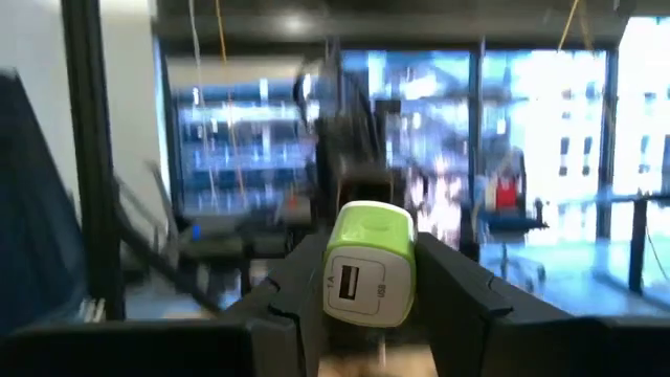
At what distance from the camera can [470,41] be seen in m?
3.32

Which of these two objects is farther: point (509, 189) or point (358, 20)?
point (358, 20)

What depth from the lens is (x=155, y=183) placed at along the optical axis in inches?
74.35

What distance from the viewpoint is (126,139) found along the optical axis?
2912 mm

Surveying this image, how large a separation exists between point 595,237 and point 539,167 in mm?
942

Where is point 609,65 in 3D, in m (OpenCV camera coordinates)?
(2.716, -1.247, 3.406)

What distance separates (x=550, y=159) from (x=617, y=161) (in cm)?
68.4

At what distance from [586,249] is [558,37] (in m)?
2.17

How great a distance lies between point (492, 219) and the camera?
8.951ft

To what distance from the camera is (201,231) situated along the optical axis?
1.03 metres

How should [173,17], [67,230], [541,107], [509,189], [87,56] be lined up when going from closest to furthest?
[87,56]
[509,189]
[67,230]
[173,17]
[541,107]

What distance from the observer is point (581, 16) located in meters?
3.31

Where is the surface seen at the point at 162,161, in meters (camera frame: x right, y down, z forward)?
(-1.640, -0.245, 3.095)

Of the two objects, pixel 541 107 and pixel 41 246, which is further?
pixel 541 107

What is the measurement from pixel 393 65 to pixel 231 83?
5.178 feet

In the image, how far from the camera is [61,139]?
2716mm

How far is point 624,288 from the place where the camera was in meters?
2.70

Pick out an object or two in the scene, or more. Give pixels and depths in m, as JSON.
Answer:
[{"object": "green USB charger", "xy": [367, 261], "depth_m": 0.091}]
